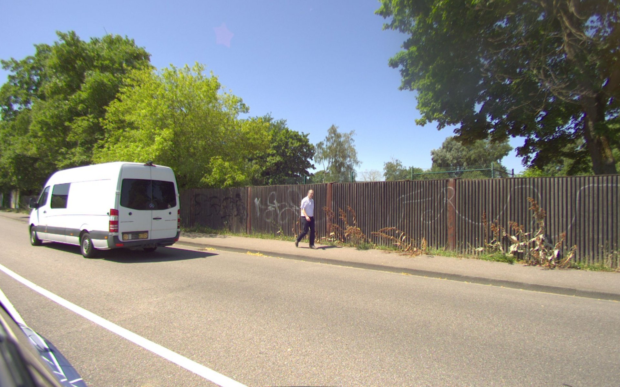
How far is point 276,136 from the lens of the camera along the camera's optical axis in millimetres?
66150

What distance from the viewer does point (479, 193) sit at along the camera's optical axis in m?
8.62

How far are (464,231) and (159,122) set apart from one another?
13191mm

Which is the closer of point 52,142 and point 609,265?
point 609,265

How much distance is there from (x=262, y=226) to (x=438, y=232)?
676 cm

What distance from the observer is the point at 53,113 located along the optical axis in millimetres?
19102

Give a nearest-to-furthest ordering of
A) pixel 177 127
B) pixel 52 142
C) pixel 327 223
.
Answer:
pixel 327 223, pixel 177 127, pixel 52 142

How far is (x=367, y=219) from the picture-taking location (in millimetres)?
10425

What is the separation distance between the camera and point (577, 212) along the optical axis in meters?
7.37

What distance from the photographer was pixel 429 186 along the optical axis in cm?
929

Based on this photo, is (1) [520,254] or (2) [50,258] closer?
(1) [520,254]

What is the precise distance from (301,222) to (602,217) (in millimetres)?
7280

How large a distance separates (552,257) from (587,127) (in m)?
10.8

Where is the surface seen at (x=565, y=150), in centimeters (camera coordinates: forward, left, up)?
(1794, -1449, 227)

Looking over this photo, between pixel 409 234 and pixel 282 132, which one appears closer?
pixel 409 234

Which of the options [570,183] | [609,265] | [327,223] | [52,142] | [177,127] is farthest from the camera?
[52,142]

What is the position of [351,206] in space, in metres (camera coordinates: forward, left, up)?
(10.71, -1.54, -0.44)

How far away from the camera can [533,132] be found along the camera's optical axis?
45.6 feet

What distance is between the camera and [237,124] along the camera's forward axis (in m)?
15.4

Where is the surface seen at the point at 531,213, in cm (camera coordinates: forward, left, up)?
(793, -558, -50)

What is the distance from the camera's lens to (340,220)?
1097cm

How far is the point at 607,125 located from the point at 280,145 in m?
53.7

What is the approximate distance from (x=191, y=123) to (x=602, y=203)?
15349mm
